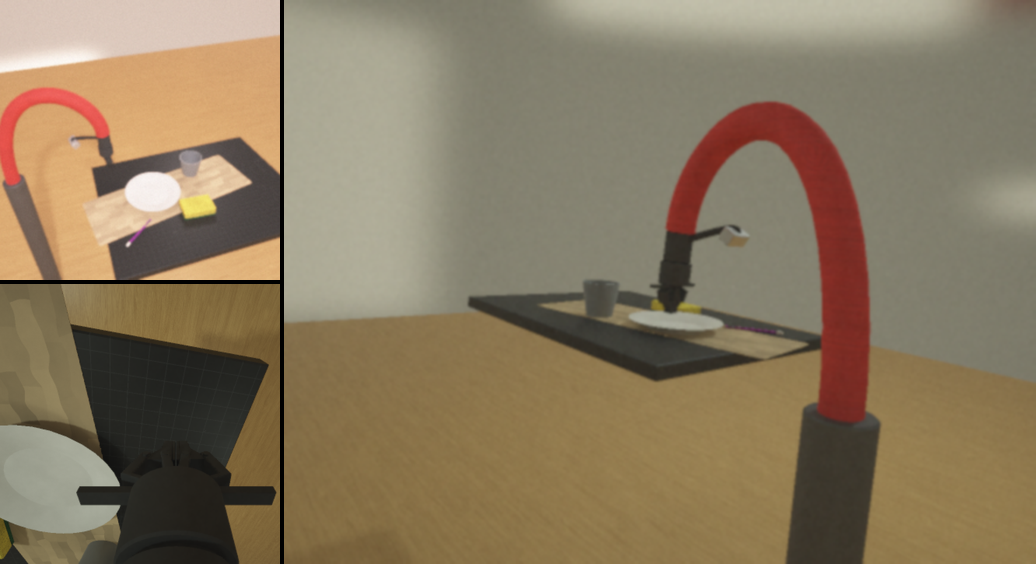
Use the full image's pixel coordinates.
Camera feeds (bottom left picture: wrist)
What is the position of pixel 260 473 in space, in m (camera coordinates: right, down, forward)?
(0.905, 0.368, 1.332)

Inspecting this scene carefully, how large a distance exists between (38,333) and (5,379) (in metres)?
0.067

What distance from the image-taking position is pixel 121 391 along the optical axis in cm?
22.4

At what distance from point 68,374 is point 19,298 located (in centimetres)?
7.1

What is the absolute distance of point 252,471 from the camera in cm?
133.0

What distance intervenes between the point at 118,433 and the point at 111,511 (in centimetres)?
13.3

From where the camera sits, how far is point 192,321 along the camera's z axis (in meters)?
0.905

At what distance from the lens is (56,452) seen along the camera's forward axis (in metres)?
0.278

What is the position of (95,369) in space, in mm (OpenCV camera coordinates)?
(-42, -57, 215)

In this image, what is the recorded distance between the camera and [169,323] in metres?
0.927

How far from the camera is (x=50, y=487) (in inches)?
12.49

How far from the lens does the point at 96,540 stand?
1.290 feet

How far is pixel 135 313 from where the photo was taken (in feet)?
3.055

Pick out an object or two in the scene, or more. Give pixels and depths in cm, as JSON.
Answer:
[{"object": "plate", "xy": [33, 477], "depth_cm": 31.0}]

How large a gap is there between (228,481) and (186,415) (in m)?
0.114
